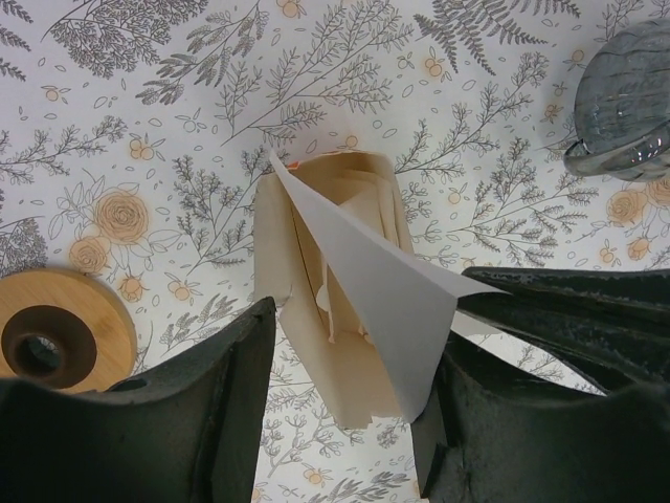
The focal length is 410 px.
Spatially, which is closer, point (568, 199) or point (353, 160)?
point (353, 160)

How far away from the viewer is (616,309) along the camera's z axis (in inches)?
3.23

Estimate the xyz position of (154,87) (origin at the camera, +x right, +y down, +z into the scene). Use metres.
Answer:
(-0.130, -0.115, 0.284)

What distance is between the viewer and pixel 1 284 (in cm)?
29.5

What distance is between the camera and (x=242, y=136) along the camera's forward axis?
0.969 ft

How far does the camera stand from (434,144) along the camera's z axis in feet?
1.001

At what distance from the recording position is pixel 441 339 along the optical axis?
0.099 m

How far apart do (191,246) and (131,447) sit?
10.81 inches

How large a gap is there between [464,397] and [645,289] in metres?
0.042

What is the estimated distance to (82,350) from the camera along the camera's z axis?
30.4 cm

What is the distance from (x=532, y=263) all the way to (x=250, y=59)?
265 millimetres

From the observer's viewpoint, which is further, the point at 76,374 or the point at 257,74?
the point at 76,374

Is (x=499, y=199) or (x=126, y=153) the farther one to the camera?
(x=499, y=199)

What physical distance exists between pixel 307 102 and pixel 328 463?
30.2cm

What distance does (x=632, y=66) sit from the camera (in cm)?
25.8

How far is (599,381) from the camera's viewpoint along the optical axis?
0.107 m

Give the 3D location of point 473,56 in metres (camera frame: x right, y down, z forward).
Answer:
(0.095, -0.141, 0.293)

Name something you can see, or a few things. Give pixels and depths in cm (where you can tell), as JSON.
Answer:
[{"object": "cream-white coffee filter", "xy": [387, 284]}, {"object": "box", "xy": [345, 387]}, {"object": "smoky-grey ribbed dripper", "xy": [622, 100], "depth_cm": 26.2}]
